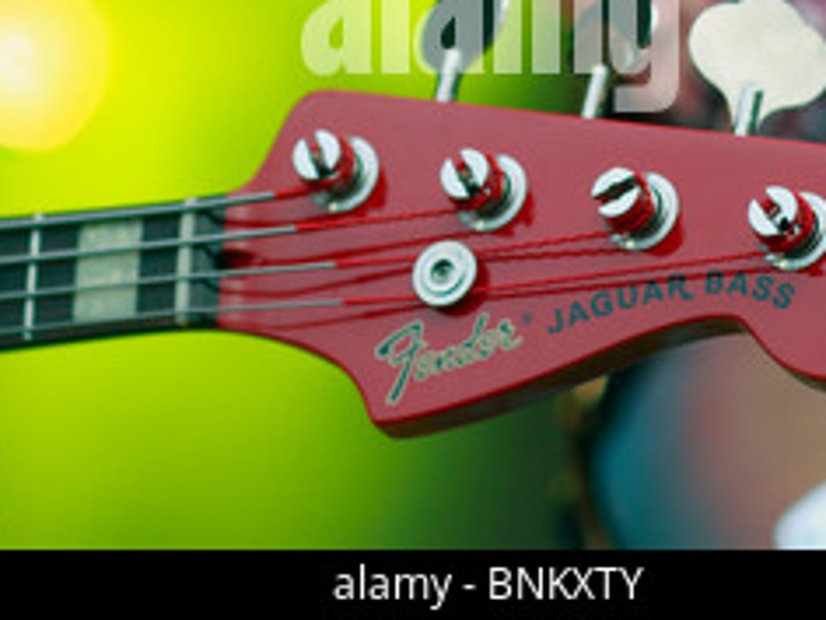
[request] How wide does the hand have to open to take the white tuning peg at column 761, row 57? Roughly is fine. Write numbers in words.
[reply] Four centimetres
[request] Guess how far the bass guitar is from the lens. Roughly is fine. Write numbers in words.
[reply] Seventy-four centimetres
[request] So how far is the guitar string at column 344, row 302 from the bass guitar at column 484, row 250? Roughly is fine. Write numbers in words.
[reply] Five centimetres
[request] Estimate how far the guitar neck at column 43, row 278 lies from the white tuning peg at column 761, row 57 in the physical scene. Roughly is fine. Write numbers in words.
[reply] Twenty-five centimetres
